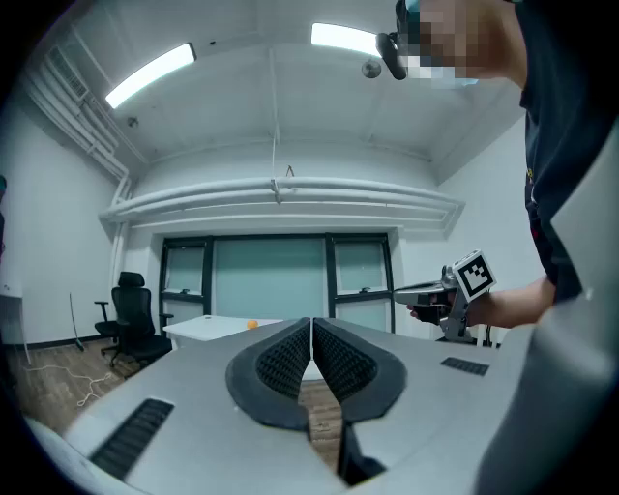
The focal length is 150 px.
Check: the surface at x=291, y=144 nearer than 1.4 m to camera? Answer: No.
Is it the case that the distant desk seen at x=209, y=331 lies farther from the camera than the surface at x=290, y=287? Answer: No.
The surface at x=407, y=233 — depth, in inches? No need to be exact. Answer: Around 73 in.
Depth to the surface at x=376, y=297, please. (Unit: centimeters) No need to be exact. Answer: Around 191 cm.
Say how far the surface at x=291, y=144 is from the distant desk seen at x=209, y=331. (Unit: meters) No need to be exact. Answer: Around 2.45 m.
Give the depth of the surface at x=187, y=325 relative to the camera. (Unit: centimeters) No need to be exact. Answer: Around 96 cm.
